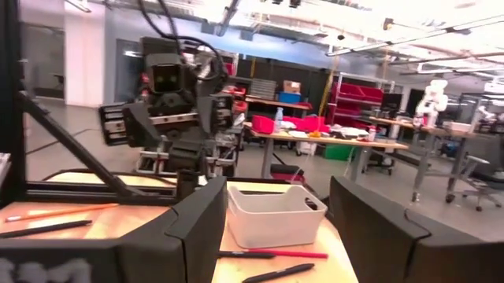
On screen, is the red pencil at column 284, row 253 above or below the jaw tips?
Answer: below
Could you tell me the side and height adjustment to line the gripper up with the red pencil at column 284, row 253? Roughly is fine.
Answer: right: 49 millimetres, down: 316 millimetres
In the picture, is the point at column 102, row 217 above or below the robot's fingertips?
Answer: below
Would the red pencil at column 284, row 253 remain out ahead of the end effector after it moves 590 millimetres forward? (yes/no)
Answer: no
